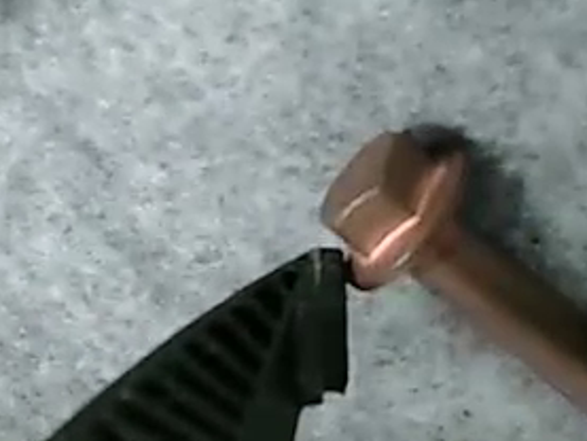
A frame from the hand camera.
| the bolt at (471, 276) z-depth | 11.9cm |
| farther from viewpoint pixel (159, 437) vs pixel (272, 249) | pixel (272, 249) |
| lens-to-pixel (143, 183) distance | 14.1cm |
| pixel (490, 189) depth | 11.9cm |
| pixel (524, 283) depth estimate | 12.2cm |
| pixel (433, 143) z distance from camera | 11.8cm |
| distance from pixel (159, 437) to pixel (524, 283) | 5.0cm |
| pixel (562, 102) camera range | 10.7cm |
